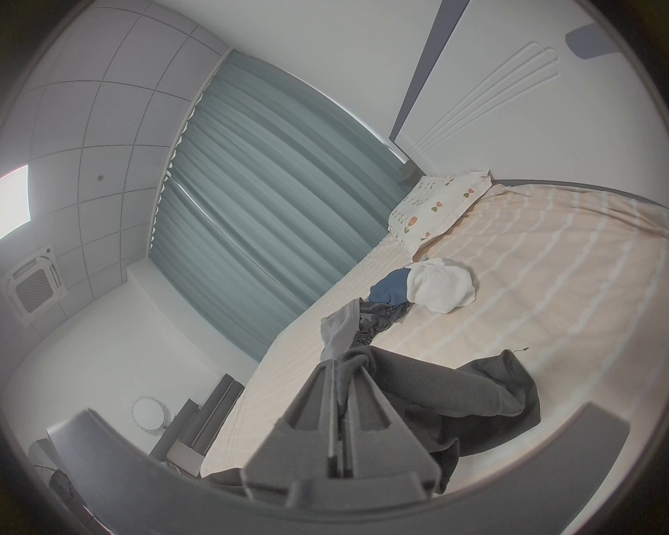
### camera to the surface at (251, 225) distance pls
approx. 174.5 centimeters

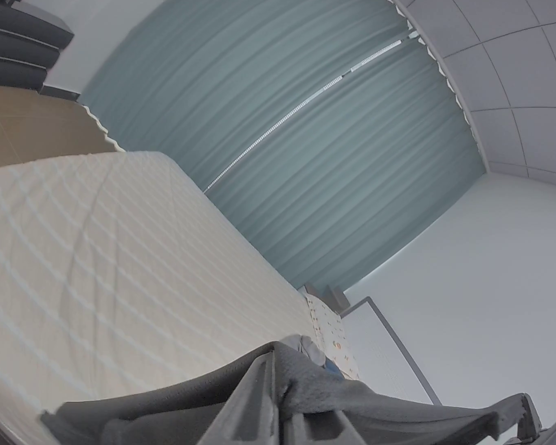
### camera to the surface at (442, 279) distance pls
approx. 139.5 centimeters

